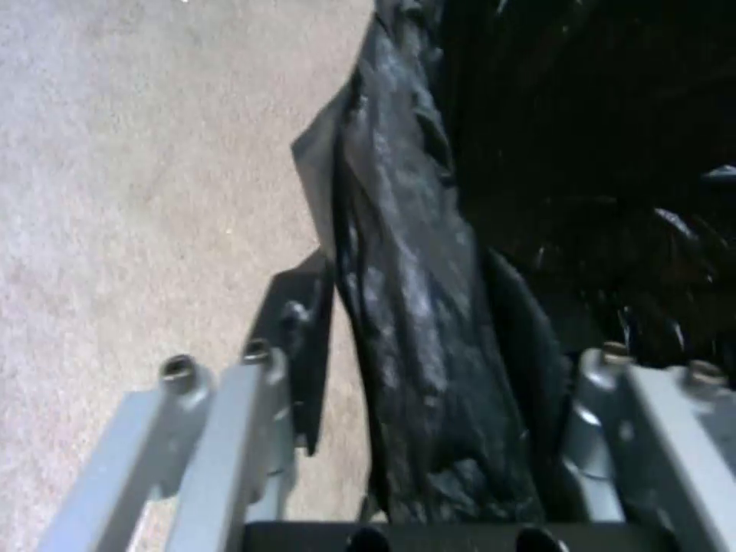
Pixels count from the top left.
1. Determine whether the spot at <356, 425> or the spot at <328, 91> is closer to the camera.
The spot at <356, 425>.
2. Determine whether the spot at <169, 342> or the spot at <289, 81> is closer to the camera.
The spot at <169, 342>.
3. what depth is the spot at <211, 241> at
33.4 cm.
